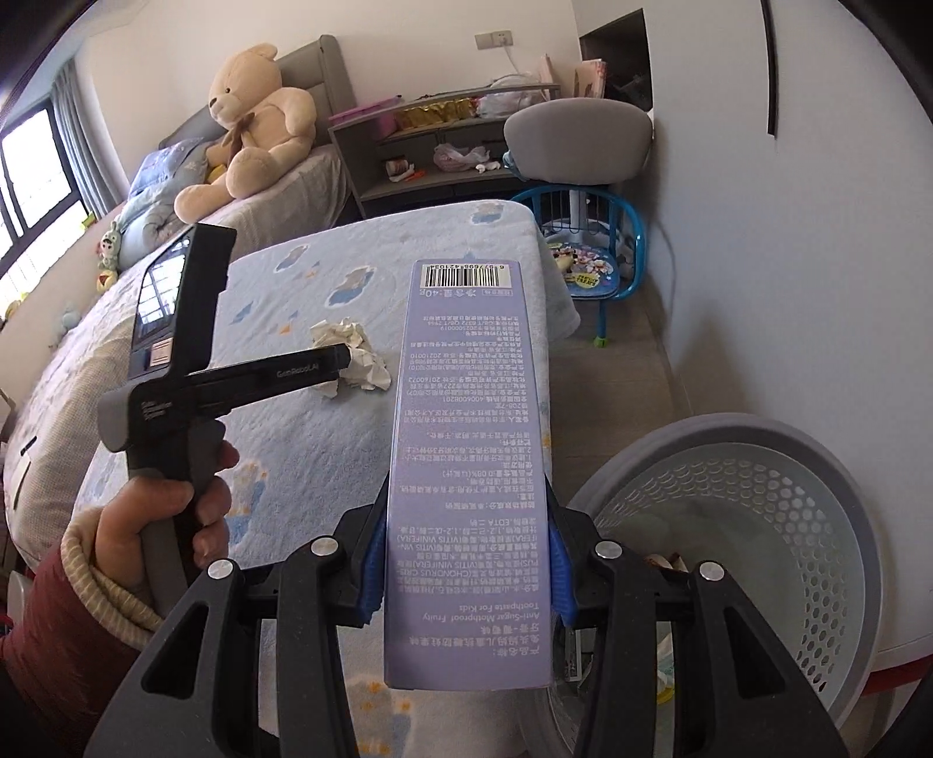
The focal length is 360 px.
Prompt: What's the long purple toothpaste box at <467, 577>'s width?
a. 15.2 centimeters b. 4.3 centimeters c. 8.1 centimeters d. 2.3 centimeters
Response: b

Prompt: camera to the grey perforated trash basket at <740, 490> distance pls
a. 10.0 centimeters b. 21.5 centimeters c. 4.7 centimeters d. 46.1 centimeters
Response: b

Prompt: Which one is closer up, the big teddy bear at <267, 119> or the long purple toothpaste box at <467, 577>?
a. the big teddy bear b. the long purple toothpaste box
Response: b

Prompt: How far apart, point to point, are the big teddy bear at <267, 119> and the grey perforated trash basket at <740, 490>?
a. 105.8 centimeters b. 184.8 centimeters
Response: b

